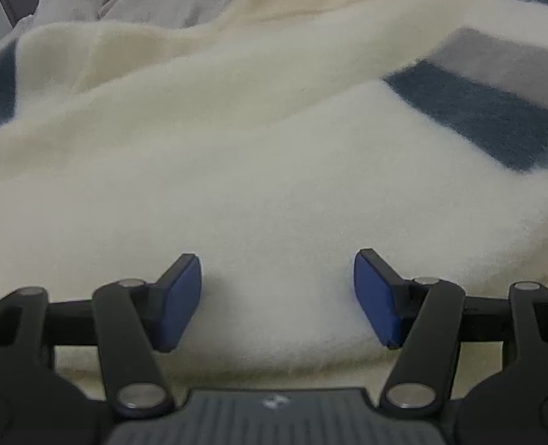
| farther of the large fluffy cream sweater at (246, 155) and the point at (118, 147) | point at (118, 147) |
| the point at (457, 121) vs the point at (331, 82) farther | point at (331, 82) |
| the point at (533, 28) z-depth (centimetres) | 18.2 |
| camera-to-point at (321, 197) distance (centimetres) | 17.2 |
